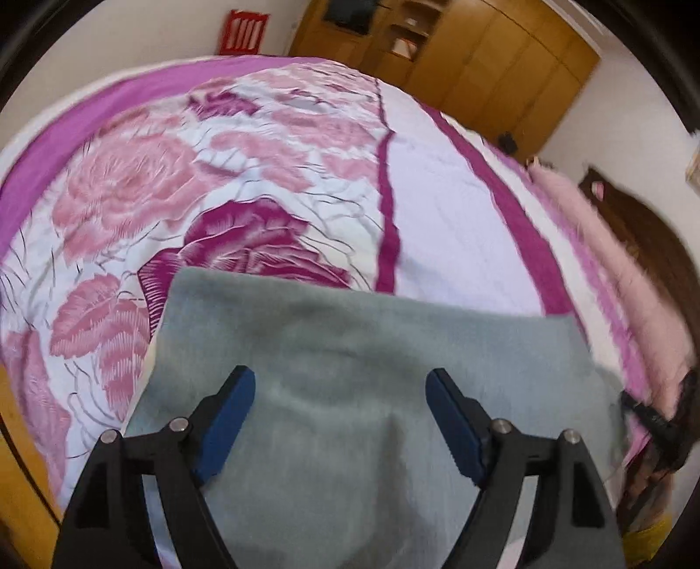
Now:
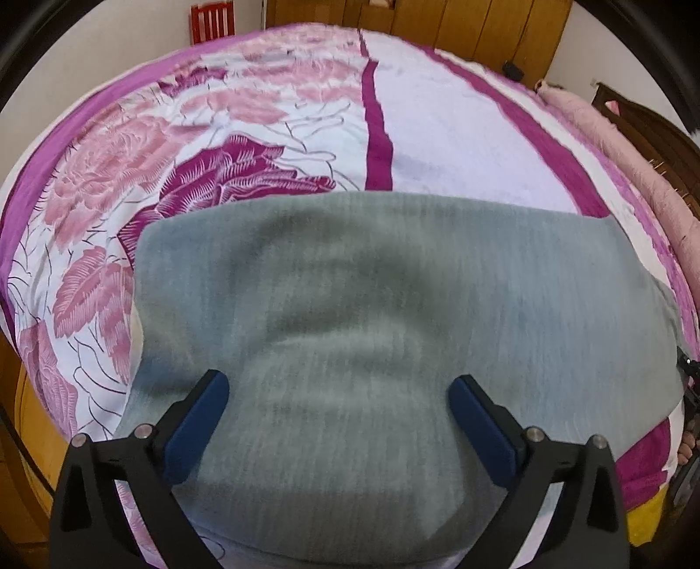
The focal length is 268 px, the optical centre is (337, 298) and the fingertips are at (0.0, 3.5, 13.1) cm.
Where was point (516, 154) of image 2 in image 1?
[499, 250]
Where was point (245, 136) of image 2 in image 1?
[277, 202]
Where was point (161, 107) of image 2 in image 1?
[188, 130]
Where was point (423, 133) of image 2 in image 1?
[426, 230]
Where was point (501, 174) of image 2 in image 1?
[483, 276]
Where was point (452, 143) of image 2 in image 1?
[448, 243]
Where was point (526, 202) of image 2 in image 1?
[500, 306]
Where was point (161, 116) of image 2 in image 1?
[188, 142]
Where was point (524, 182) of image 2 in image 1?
[501, 283]
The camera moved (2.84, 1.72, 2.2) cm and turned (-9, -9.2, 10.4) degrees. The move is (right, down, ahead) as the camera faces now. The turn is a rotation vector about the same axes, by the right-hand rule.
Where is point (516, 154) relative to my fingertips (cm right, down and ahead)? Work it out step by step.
Match in image 1: (499, 250)
Lens distortion: too large to triangulate
Estimated depth ≈ 19.2 cm
Right of the camera ≈ 17.8 cm
Down from the camera ≈ -14.2 cm
Offset = (right, down, depth) − fingertips = (17.8, -14.2, 19.2) − (0.0, 3.5, 13.1) = (17.8, -17.7, 6.1) cm
Would closing now pinch that exact spot? no
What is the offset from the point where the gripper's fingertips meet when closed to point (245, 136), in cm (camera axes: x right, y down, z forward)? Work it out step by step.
Match in image 1: (277, 202)
Lens distortion: too large to triangulate
Estimated depth ≈ 13.9 cm
Right of the camera ≈ -5.7 cm
Down from the camera ≈ -10.2 cm
Offset = (right, down, depth) − fingertips = (-5.7, -10.2, 13.9) − (0.0, 3.5, 13.1) = (-5.7, -13.7, 0.8) cm
Would closing now pinch that exact spot? no
